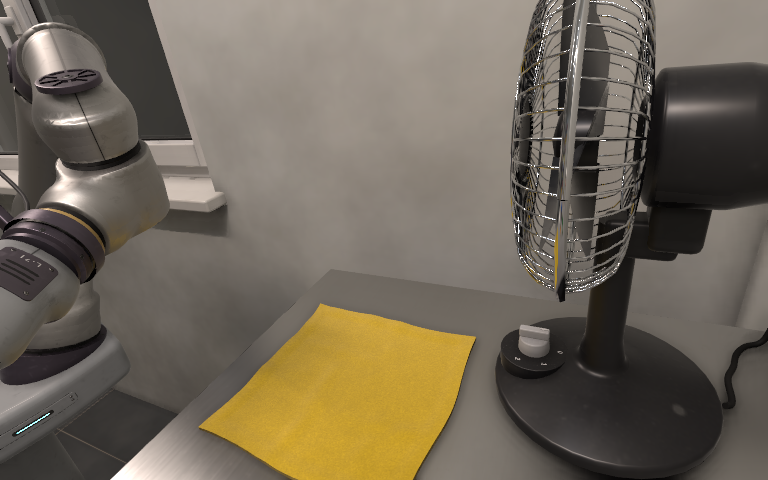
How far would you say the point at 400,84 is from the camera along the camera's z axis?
0.705m

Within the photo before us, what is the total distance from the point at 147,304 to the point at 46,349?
2.349 feet

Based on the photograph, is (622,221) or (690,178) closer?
(690,178)

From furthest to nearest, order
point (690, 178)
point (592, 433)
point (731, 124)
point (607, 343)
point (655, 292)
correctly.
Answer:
point (655, 292)
point (607, 343)
point (592, 433)
point (690, 178)
point (731, 124)

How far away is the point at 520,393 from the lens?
432mm

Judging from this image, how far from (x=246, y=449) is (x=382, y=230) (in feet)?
1.658

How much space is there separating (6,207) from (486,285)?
68.25 inches

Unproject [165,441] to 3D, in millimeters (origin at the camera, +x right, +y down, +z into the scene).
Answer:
(-235, 217, 456)

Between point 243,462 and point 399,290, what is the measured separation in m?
0.326

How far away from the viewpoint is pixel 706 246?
61.9 cm

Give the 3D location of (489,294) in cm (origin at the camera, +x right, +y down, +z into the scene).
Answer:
(15.6, 8.0, 62.6)

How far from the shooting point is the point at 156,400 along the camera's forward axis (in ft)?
5.713

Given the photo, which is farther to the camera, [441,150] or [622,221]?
[441,150]

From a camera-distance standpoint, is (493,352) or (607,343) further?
(493,352)

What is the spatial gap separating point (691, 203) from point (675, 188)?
23mm

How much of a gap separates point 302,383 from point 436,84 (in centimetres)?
49.0

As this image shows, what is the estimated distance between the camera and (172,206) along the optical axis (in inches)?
40.07

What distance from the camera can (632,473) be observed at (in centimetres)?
35.6

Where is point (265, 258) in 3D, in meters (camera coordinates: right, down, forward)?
(-0.293, 0.046, 1.050)

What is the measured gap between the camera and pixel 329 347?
556 mm

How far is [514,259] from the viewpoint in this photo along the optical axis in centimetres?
76.0

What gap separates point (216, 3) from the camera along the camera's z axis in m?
0.786

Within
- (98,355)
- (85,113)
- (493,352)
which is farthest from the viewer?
(98,355)
